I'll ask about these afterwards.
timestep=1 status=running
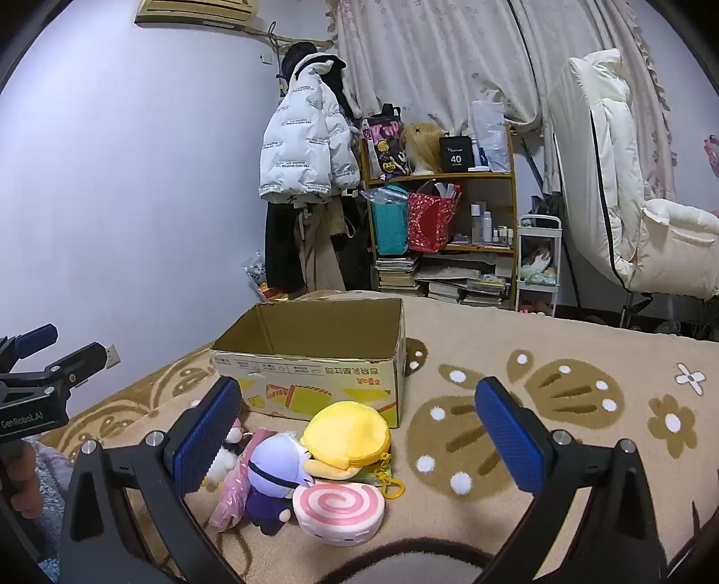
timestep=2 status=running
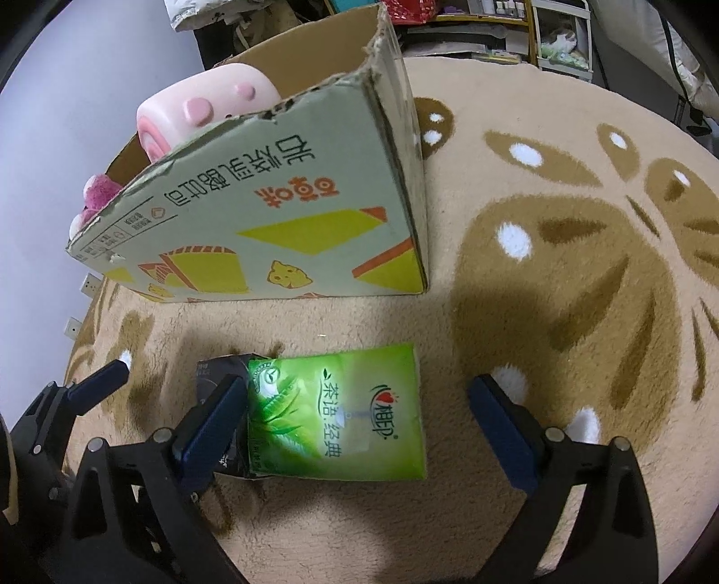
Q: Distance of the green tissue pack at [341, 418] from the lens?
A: 9.5 cm
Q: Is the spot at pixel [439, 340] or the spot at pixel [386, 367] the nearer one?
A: the spot at pixel [386, 367]
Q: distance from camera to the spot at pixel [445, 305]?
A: 13.0 cm
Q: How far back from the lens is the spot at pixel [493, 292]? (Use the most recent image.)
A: 12.3 cm
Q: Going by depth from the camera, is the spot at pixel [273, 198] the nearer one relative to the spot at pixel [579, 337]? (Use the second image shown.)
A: yep
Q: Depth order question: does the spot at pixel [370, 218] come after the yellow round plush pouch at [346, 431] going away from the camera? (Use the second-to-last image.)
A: yep
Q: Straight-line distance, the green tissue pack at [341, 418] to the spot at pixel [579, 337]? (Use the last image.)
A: 11.4 cm
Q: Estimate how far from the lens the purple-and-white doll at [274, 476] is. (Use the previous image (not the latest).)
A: 19.7 cm
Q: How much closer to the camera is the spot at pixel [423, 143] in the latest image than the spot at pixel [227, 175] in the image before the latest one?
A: 105.8 cm
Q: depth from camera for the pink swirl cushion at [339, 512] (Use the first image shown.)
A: 17.6 cm
